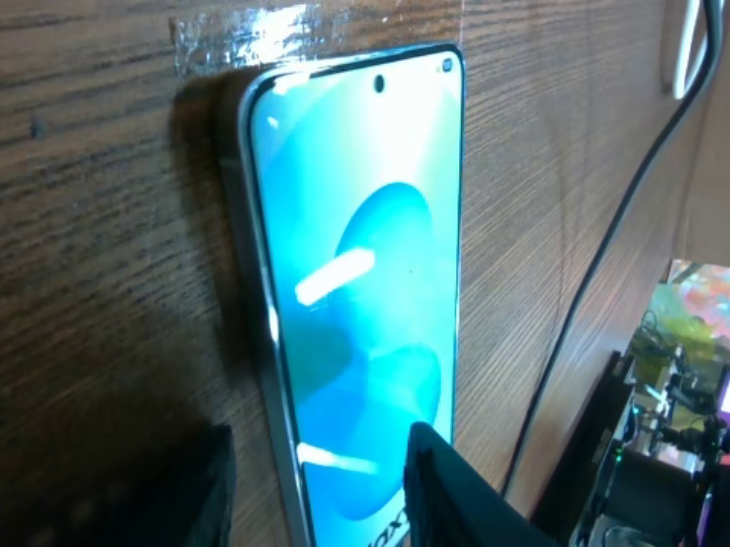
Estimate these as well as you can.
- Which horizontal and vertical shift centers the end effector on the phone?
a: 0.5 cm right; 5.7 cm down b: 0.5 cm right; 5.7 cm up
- b
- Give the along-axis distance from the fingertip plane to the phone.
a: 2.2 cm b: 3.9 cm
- a
